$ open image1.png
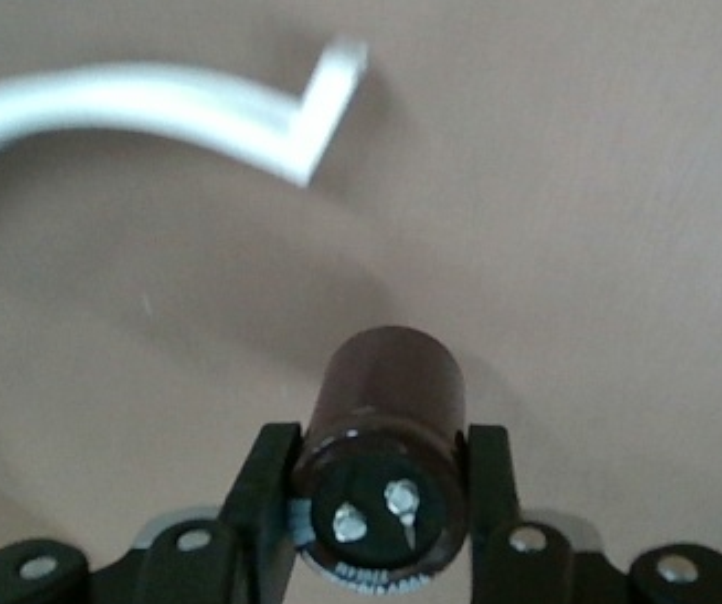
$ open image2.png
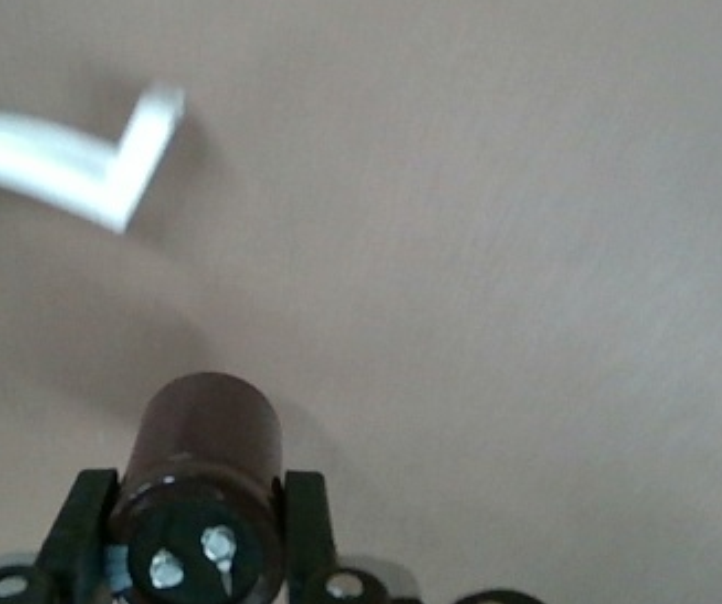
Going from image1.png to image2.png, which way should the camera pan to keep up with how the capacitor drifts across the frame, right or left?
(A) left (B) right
A
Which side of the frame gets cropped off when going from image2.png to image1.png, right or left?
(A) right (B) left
A
